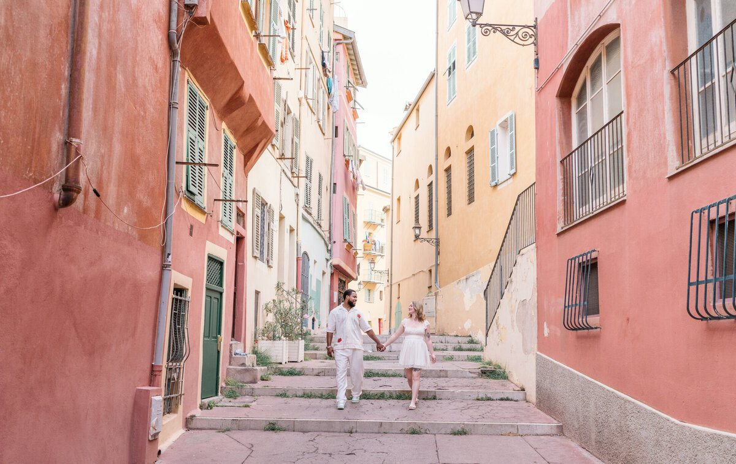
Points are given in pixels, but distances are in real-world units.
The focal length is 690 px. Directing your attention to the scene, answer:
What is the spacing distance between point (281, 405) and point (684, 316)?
20.8 feet

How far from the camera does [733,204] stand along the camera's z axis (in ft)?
17.0

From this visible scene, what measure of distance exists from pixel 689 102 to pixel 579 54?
2863mm

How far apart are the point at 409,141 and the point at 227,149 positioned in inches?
812

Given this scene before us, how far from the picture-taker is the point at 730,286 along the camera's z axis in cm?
534

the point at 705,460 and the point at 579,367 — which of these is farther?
the point at 579,367

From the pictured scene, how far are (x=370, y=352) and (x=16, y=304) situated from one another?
10944 millimetres

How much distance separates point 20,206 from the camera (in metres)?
4.48

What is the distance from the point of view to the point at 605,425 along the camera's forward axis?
7.51 meters

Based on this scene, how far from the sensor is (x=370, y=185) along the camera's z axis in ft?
180

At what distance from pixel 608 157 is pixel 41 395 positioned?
6.33 m

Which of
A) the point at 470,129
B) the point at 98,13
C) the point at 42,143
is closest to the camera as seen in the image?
the point at 42,143

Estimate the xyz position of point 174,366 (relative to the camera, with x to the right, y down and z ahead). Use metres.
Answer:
(-2.38, 1.66, 8.46)

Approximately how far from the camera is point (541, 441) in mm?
8641

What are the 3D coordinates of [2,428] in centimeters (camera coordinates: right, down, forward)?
(-228, 123, 429)

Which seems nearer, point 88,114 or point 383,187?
point 88,114

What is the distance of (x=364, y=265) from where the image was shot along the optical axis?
54.7 meters

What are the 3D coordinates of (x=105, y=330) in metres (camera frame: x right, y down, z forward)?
(-2.33, 0.87, 6.12)

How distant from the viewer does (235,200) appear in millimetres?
10922

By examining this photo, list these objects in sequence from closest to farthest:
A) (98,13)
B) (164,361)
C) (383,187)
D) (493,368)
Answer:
(98,13)
(164,361)
(493,368)
(383,187)

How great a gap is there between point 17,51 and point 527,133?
13274 millimetres

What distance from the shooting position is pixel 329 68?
25359 mm

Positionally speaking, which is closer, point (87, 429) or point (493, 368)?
point (87, 429)
